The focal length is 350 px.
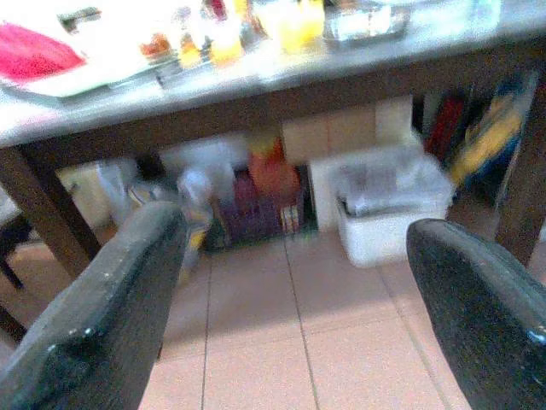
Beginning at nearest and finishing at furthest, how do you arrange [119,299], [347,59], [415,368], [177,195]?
[119,299]
[347,59]
[415,368]
[177,195]

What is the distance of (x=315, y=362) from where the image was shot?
2.706 feet

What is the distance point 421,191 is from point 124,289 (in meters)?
0.933

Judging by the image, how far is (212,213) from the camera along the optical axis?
3.531 feet

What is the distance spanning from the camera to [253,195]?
1.090 meters

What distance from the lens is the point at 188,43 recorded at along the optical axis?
65.0 cm

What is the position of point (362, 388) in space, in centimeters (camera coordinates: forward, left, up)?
(76.4, -19.1, -40.4)

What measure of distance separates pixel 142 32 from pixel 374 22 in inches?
16.65

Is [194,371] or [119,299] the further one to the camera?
[194,371]

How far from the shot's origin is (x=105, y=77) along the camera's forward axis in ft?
1.892

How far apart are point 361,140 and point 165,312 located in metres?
1.014

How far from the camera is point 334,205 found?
1.120 meters

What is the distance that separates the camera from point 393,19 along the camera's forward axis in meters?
0.568

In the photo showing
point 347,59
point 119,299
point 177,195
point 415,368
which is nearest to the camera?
point 119,299

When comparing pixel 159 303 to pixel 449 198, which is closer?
pixel 159 303

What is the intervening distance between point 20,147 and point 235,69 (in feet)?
1.162

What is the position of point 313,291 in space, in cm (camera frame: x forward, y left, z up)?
(97.5, -10.6, -24.3)

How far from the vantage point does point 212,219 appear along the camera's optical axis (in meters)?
1.082

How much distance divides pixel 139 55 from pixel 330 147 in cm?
57.7

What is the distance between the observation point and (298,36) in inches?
24.14

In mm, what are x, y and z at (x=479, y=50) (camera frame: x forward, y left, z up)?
(547, -323, 243)

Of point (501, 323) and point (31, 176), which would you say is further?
point (31, 176)

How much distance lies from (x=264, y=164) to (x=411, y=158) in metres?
0.430
